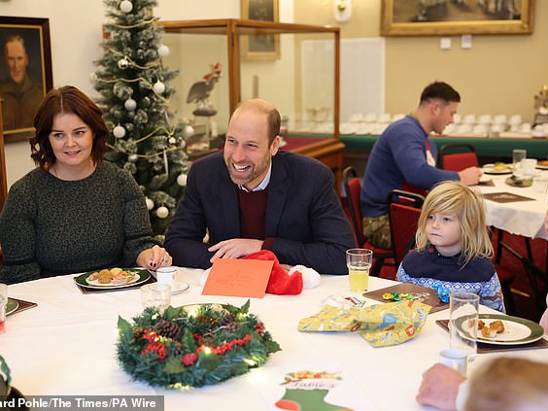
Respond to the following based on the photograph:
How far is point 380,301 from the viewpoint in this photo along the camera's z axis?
239 centimetres

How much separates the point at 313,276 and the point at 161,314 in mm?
721

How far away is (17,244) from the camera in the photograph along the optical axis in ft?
9.58

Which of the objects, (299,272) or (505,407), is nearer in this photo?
(505,407)

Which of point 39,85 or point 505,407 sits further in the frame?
point 39,85

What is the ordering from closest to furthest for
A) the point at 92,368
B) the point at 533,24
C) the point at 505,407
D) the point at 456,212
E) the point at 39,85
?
the point at 505,407
the point at 92,368
the point at 456,212
the point at 39,85
the point at 533,24

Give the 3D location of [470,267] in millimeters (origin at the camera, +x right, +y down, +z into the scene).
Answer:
(788, 249, 2919)

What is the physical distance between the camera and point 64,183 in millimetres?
3103

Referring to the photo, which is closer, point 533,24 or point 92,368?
point 92,368

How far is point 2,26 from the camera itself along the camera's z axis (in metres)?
4.57

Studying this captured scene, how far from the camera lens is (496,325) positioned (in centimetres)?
210

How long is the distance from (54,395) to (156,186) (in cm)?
331

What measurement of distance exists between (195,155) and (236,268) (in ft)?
10.1

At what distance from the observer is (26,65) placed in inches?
188

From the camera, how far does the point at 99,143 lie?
3.21 m

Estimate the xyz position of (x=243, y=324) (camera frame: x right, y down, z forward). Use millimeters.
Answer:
(-80, 309, 1891)

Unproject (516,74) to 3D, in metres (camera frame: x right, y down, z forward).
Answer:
(2.73, -1.48, 8.22)

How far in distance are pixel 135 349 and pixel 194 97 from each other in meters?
4.10

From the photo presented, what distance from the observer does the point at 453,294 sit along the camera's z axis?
1.99 meters

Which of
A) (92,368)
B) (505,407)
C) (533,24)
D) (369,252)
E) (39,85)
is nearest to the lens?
(505,407)

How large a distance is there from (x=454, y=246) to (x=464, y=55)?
5.92m

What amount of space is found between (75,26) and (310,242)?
10.1ft

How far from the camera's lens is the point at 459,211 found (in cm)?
297
